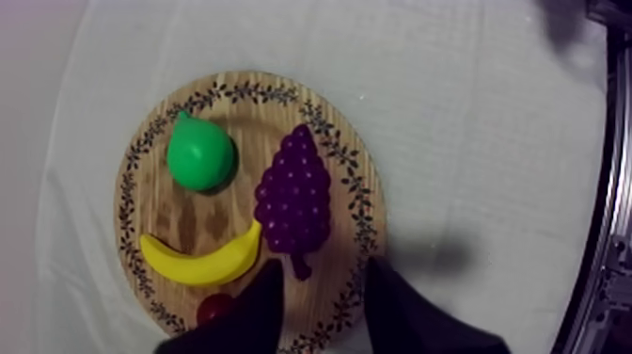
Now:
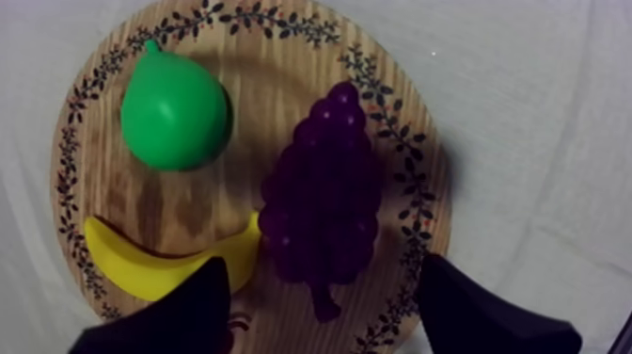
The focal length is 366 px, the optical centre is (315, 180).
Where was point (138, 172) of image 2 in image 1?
[178, 200]
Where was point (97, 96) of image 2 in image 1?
[147, 150]
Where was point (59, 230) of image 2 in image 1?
[120, 247]
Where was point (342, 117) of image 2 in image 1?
[299, 145]
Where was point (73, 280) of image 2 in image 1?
[129, 285]
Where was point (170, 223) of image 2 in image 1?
[201, 233]
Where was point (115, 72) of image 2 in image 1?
[159, 133]
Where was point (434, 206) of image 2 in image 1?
[370, 197]
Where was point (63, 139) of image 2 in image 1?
[123, 182]
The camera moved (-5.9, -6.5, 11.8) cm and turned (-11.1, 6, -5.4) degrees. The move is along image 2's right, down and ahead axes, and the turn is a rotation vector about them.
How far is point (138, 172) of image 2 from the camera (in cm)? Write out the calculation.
In image 1: (178, 200)
Lens distortion: too large to triangulate
Depth ≈ 26.2 cm
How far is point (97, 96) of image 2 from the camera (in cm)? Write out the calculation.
In image 1: (147, 150)
Lens distortion: too large to triangulate
Depth ≈ 25.6 cm
